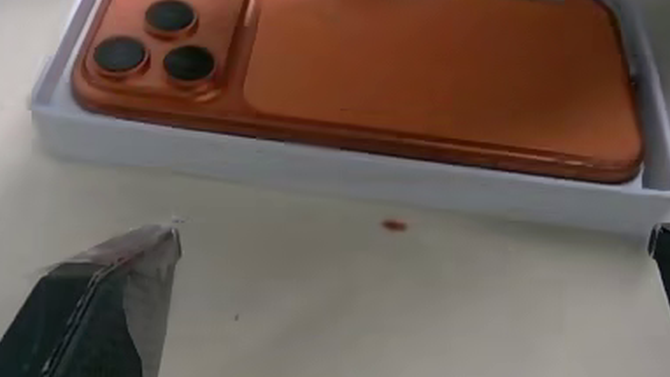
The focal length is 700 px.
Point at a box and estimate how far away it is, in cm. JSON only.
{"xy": [630, 207], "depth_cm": 19.8}
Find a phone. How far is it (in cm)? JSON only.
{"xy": [260, 41], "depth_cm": 20.7}
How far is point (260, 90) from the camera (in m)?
0.196
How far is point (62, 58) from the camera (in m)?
0.210
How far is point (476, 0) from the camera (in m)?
0.223
